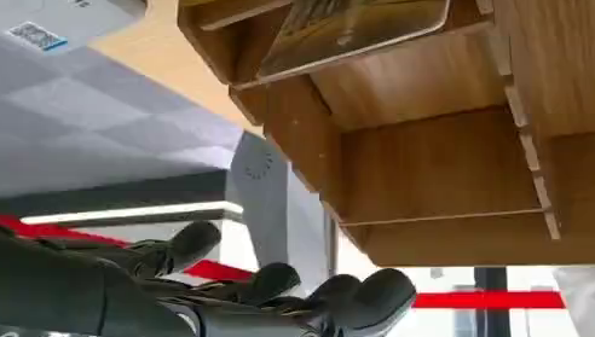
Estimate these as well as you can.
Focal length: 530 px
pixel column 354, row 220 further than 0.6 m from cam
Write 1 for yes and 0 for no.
0
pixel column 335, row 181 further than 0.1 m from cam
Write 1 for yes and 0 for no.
1
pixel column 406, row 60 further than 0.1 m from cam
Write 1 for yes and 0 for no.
1
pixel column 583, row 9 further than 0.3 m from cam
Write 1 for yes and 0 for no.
0
